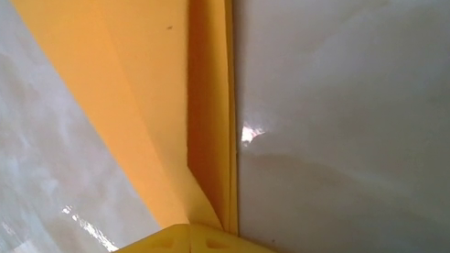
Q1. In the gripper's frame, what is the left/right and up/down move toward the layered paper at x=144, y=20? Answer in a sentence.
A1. Correction is 1.1 cm left and 5.5 cm up.

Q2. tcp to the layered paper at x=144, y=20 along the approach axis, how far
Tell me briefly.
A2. Around 1.0 cm to go.

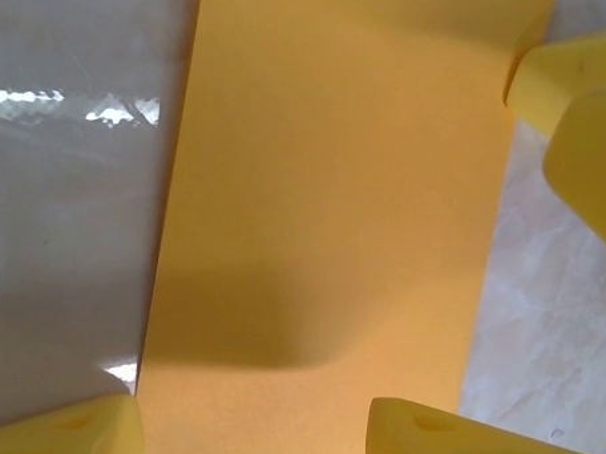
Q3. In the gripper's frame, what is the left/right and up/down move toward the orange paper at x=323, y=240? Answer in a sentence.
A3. Correction is 1.4 cm right and 2.3 cm up.

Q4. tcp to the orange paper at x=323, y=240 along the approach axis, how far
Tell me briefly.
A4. Around 2.6 cm to go.

